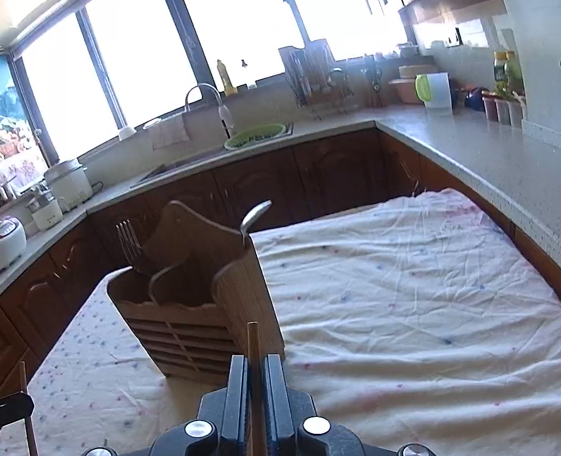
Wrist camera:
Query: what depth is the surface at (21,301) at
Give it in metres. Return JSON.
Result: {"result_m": 0.930}
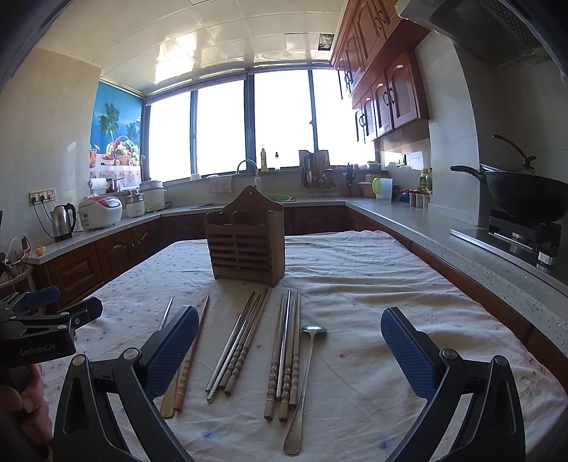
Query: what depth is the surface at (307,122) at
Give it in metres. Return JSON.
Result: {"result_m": 1.982}
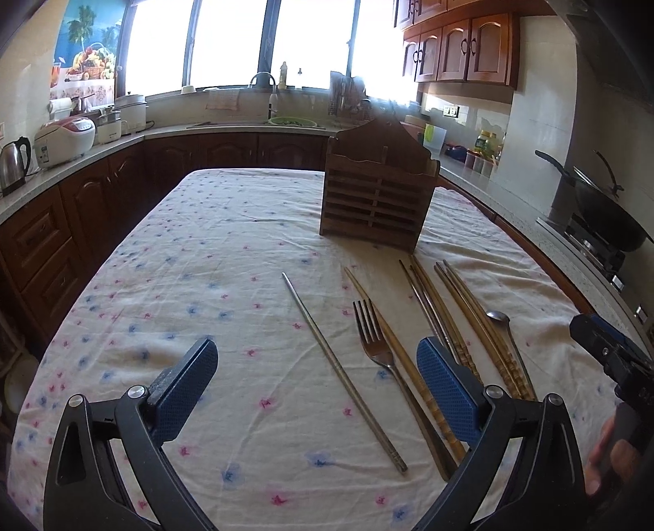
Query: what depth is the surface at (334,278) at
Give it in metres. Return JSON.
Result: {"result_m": 0.278}
